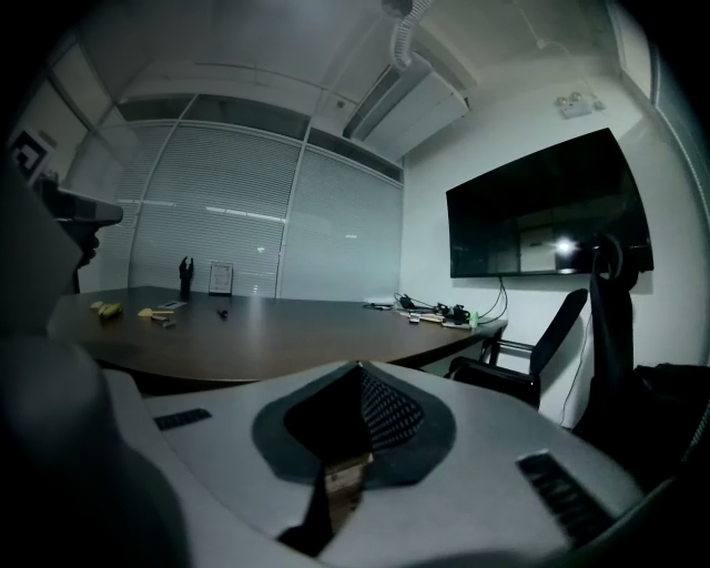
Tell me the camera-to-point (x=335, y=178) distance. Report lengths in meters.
1.51
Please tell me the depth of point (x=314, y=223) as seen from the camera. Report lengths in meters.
1.42
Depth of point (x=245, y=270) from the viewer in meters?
1.15
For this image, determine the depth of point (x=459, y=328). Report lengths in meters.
0.71
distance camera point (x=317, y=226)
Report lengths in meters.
1.43
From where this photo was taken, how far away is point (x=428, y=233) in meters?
1.59
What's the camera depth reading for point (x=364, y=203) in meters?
1.66
